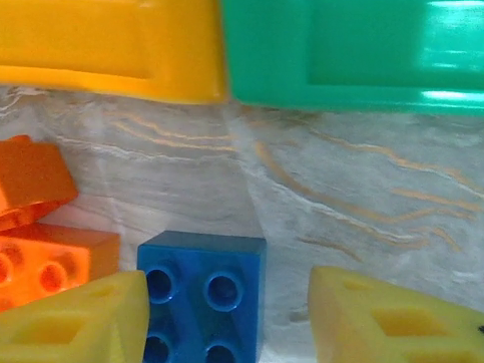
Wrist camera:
(1) I need the distance from the fingertips to the yellow bin @ (6, 6). Report lengths in inches.
Solution: 3.1 inches.
(2) how much do we shift the wrist sideways to center the fingers on the blue brick @ (204, 277)
Report lengths in inches.
Solution: Left: 0.2 inches.
